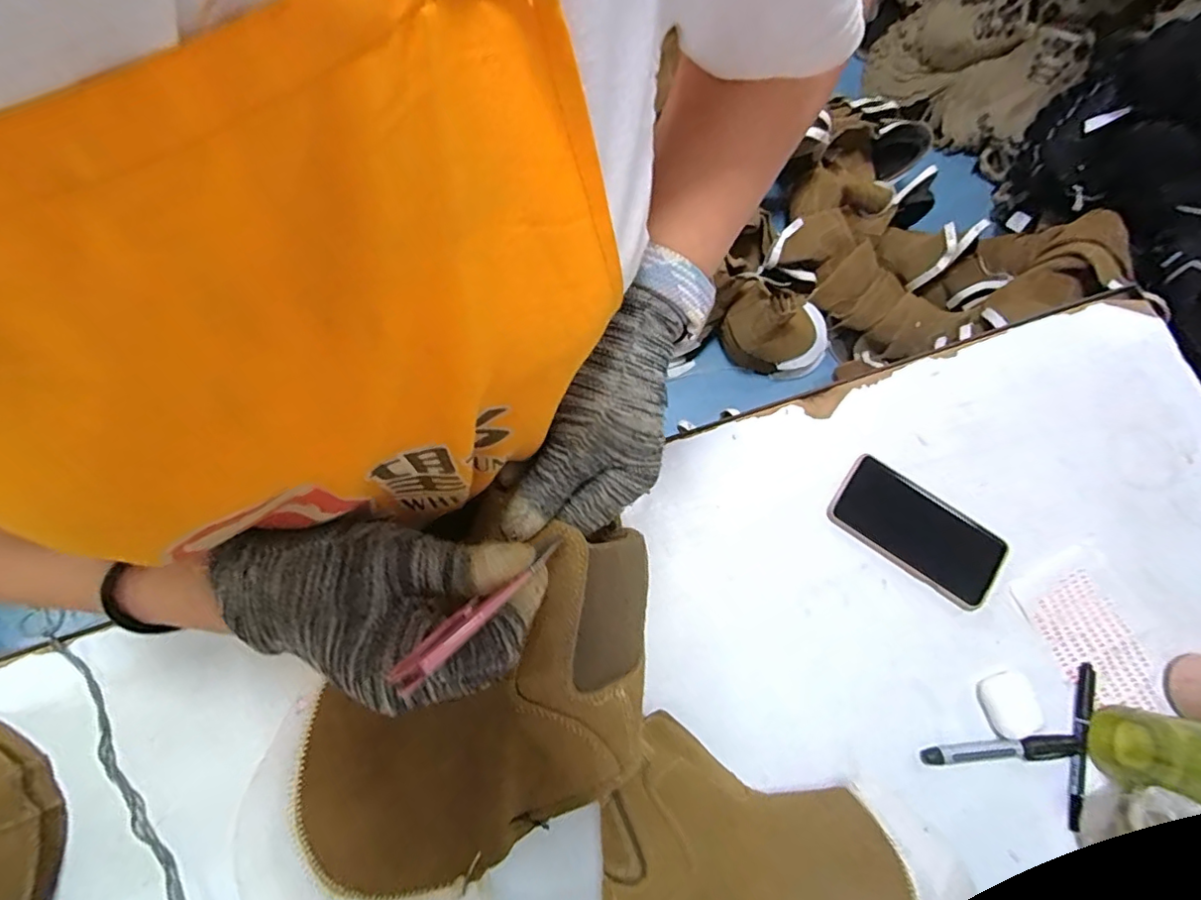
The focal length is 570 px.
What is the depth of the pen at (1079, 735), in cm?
51.4
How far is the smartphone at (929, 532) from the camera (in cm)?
55.1
